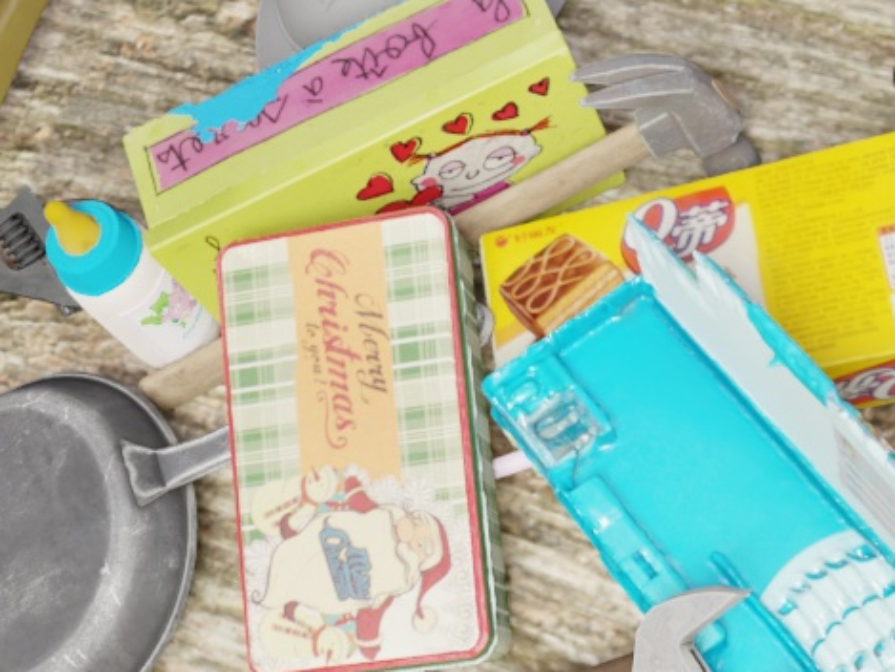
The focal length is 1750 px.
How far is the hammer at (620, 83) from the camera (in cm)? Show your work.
Opposite edges: (140, 380), (746, 125)
Physical size across the view ≈ 32.5 cm
Size in the image = √((746 - 140)² + (380 - 125)²) = 657 px
Distance from the camera = focal length · physical size / size in the image = 1750 · 32.5 / 657 = 86.6 cm
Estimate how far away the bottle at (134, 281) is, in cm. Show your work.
Opposite edges: (54, 200), (182, 358)
Physical size across the view ≈ 10.1 cm
Size in the image = √((182 - 54)² + (358 - 200)²) = 203 px
Distance from the camera = focal length · physical size / size in the image = 1750 · 10.1 / 203 = 87.1 cm
